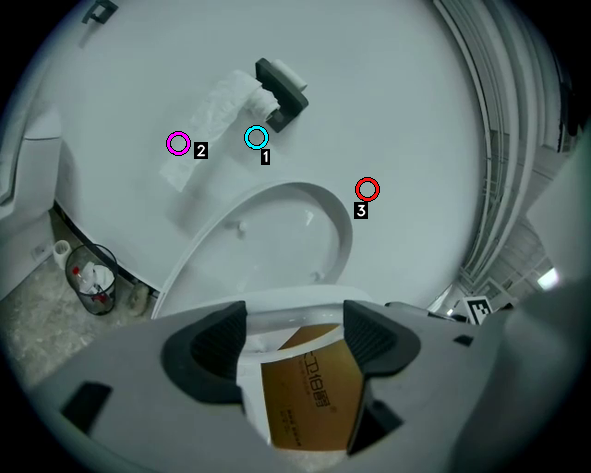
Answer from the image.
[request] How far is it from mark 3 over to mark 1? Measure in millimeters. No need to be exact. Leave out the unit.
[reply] 454
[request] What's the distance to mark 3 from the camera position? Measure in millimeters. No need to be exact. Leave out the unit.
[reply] 522
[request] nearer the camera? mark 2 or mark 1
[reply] mark 2
